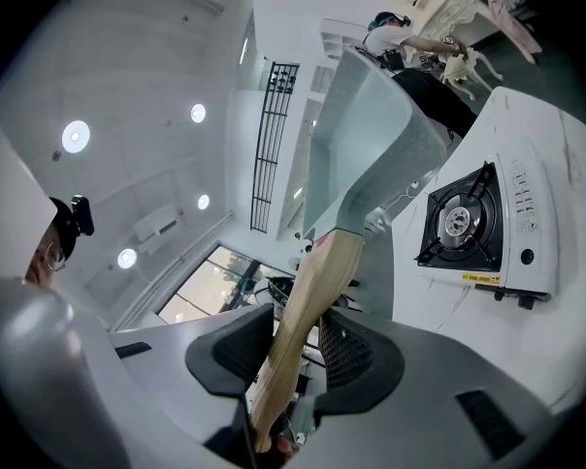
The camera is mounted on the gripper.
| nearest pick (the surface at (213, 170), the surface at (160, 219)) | surface at (160, 219) |
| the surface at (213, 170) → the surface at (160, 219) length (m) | 2.4 |
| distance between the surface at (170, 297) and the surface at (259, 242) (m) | 3.7 |
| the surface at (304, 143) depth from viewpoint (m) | 4.2 |
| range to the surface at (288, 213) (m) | 5.8 |
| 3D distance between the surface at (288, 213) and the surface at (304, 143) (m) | 2.7 |
